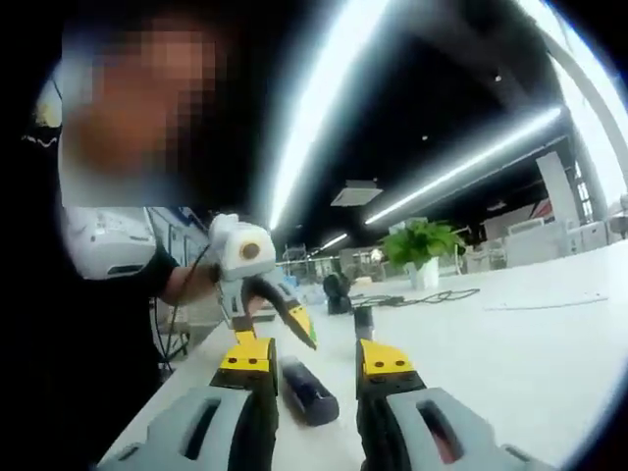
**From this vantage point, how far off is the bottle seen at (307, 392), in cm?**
14.2

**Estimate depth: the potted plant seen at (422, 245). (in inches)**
32.1

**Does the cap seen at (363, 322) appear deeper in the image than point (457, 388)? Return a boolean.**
True

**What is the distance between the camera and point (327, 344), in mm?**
365

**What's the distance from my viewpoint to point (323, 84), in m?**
1.811

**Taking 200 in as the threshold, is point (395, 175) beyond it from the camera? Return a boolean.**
False

